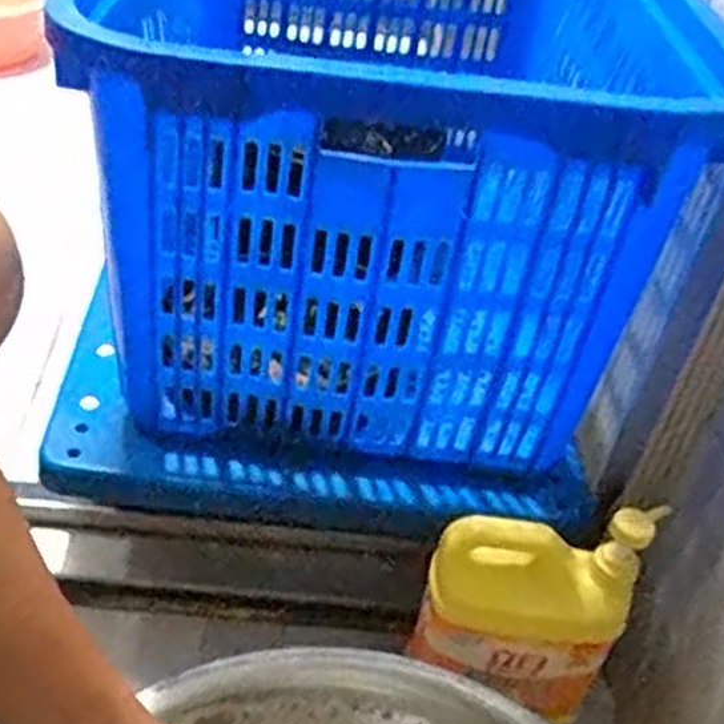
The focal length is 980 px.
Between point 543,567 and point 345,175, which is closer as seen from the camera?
point 345,175

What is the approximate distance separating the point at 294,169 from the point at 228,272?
0.093m

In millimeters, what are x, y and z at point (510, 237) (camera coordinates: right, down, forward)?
(99, -84, 673)

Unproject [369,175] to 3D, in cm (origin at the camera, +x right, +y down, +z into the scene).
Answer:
(0.4, -12.0, 63.5)

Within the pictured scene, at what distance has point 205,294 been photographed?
0.700 m

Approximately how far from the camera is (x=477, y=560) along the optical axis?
2.379ft

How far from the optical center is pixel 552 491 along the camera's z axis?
2.745 feet

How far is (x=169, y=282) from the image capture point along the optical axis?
0.696 metres

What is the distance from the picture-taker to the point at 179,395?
30.68 inches

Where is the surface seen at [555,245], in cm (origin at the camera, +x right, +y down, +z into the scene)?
(13.2, -7.9, 68.4)

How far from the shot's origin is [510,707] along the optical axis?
0.694 m

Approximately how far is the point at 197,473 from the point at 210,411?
54mm

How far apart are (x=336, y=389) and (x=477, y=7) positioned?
612mm

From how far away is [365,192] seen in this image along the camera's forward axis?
2.109ft

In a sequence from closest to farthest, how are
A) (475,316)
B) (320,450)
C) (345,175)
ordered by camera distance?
(345,175) < (475,316) < (320,450)

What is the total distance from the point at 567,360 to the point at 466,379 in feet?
0.292

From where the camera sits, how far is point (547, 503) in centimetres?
83.7

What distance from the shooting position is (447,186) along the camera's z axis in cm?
64.4

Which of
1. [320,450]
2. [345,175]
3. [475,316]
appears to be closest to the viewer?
[345,175]

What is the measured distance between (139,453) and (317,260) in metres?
0.244

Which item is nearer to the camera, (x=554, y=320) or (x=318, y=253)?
(x=318, y=253)

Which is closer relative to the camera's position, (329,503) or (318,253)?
(318,253)

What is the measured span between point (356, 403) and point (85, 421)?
0.238 meters
